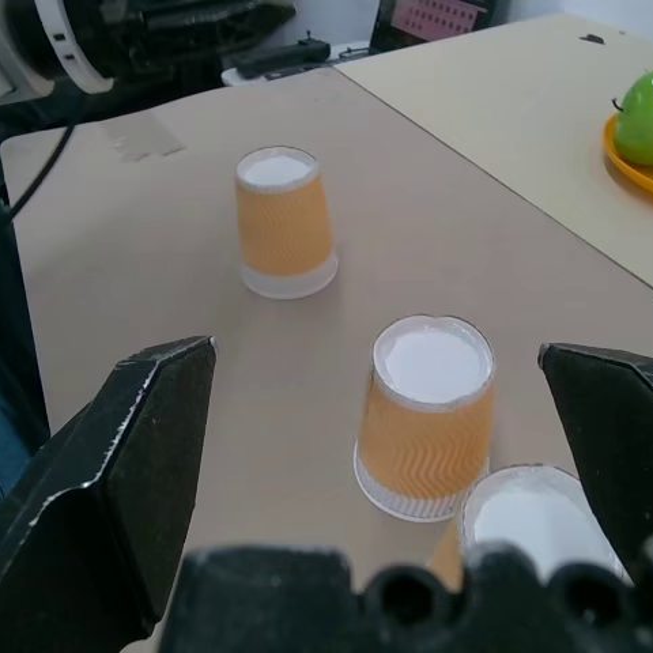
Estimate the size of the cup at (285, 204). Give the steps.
Real size: about 10.3 cm
Edges: (282, 148), (291, 298)
Size in pixels = sqrt((291 - 282)^2 + (298 - 148)^2) = 150 px
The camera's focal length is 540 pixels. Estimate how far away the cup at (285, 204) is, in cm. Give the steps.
Depth = focal length * real size / size in pixels = 540 * 10.3 / 150 = 37.1 cm
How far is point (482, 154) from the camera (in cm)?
53.4
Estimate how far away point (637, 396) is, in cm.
7.3
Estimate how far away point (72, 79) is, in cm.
27.8
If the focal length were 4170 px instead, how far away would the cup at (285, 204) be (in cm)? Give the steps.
Depth = focal length * real size / size in pixels = 4170 * 10.3 / 150 = 286.3 cm
